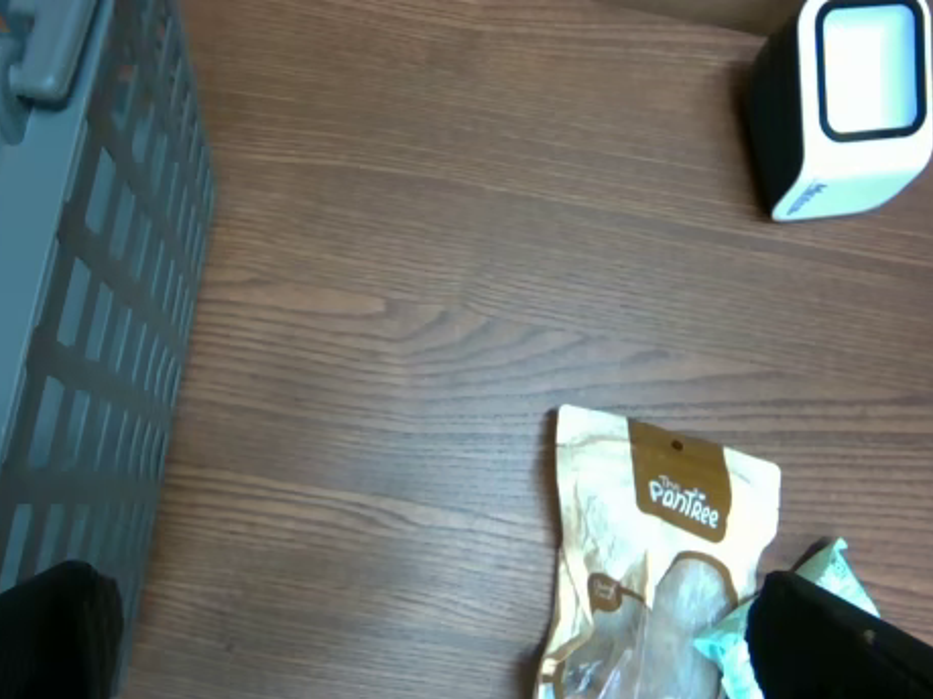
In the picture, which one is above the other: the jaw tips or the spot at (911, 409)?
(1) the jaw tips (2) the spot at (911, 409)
2
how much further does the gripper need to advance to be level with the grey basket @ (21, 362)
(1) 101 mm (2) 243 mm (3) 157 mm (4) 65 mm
4
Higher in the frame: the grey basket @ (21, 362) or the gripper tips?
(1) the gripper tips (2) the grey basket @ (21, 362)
2
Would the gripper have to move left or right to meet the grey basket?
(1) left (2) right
1
